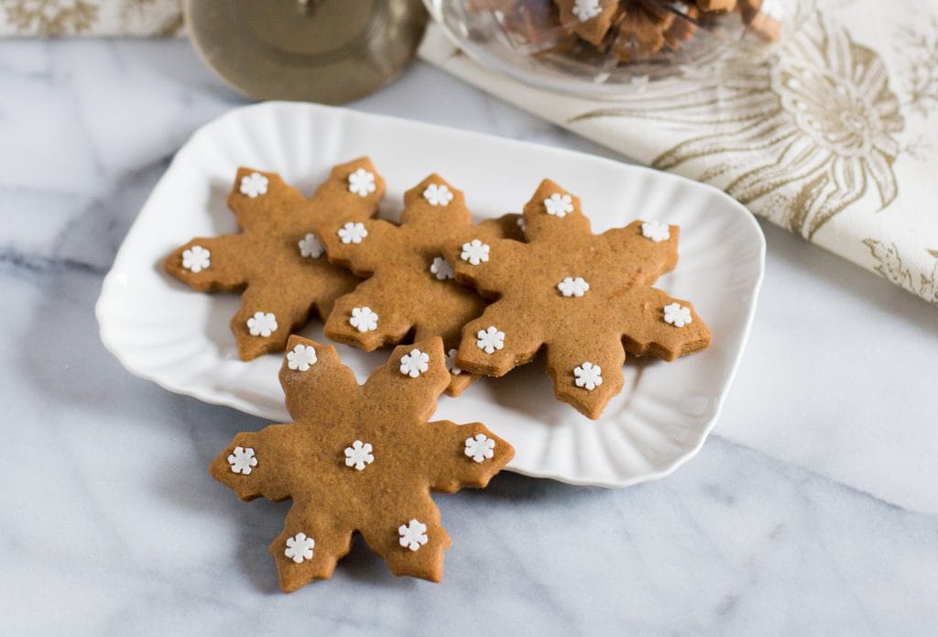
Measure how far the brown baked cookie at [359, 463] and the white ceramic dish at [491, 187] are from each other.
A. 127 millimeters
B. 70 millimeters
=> A
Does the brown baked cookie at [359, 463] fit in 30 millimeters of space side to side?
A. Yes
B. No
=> B
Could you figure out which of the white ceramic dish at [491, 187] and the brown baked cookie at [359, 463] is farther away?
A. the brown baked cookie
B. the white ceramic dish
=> B
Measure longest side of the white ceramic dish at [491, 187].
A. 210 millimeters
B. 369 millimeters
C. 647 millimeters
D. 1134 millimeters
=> A
